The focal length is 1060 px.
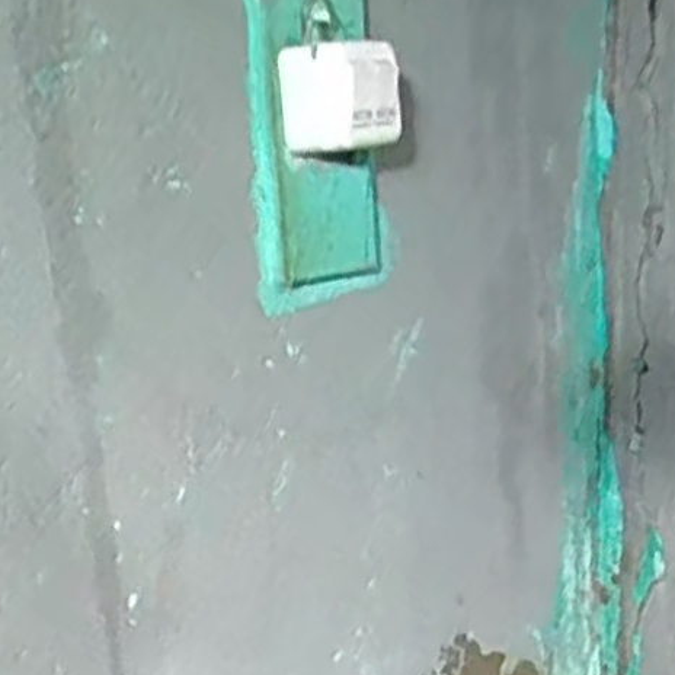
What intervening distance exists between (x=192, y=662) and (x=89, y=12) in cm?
35.9

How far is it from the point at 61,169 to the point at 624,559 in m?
0.63

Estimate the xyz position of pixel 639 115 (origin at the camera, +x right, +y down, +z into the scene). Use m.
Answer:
(0.250, -0.183, 0.874)

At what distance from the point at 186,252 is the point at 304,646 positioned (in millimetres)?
271

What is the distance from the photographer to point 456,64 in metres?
0.76

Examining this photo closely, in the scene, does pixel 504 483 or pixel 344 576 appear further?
pixel 504 483

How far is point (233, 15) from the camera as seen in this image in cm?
60.0

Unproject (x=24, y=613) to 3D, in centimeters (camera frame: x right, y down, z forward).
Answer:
(-15.6, 13.8, 52.9)

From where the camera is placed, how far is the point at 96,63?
1.773ft

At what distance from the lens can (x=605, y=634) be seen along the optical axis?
3.086 feet

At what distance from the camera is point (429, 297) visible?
0.75m

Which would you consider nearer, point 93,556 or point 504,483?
point 93,556

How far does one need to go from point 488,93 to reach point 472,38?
4.2 centimetres

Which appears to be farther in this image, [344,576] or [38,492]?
[344,576]

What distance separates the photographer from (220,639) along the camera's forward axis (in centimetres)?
62.5

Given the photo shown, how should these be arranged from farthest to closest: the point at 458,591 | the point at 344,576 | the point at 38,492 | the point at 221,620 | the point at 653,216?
the point at 653,216 → the point at 458,591 → the point at 344,576 → the point at 221,620 → the point at 38,492

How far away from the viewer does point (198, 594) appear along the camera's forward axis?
60.9cm

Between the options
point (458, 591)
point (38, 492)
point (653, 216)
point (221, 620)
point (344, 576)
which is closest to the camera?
point (38, 492)

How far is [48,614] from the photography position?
21.27 inches

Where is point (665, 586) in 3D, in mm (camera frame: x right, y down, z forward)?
(282, 214, 891)

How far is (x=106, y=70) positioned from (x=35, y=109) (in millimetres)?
48

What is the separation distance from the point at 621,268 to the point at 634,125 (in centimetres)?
11.8

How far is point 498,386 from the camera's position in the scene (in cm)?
81.2
